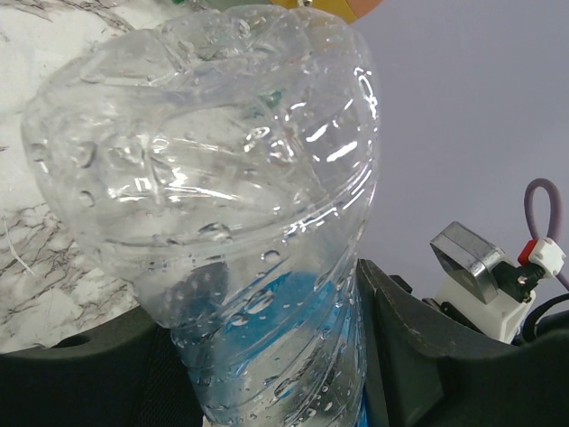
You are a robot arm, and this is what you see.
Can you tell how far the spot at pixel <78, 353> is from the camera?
6.6 cm
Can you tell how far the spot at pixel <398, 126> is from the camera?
73.5 cm
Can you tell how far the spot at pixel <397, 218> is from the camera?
77.7 cm
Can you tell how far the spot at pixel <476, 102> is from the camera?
67.4 cm
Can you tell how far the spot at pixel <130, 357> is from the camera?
7.1 cm
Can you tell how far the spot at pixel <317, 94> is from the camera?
10.7 cm
